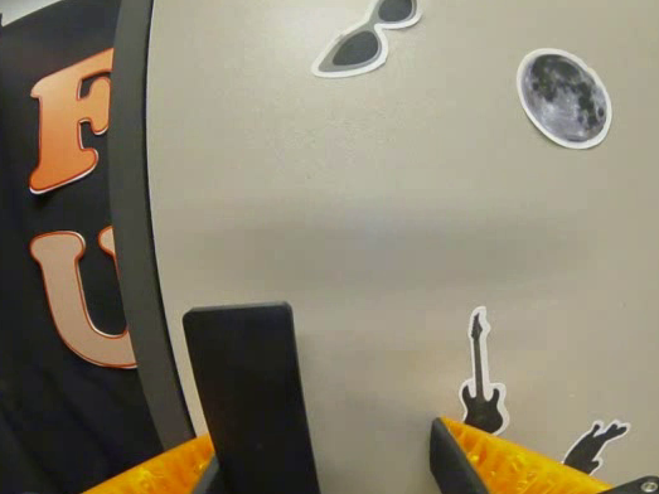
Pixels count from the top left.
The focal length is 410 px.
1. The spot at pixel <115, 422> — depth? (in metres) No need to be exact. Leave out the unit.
0.64
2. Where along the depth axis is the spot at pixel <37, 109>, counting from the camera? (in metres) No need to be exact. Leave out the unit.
0.63
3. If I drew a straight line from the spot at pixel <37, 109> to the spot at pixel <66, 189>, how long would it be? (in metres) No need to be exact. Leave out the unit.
0.23
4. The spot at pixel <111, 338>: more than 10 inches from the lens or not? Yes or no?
yes
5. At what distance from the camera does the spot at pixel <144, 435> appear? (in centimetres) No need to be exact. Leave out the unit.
64
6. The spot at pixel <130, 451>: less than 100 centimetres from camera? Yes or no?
yes
